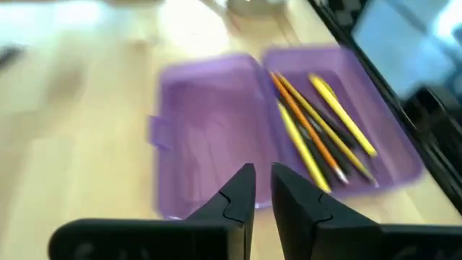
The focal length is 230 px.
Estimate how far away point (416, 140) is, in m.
0.301
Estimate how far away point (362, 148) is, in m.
0.286
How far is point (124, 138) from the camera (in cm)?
28.3
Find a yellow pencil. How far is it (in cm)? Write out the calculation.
Pixel: (320, 84)
Endpoints: (312, 74), (376, 154)
Apparent span = sqrt((376 - 312)^2 + (154 - 74)^2) = 102 px
True span: about 13.9 cm
Distance = focal length * true span / apparent span = 230 * 13.9 / 102 = 31.3 cm
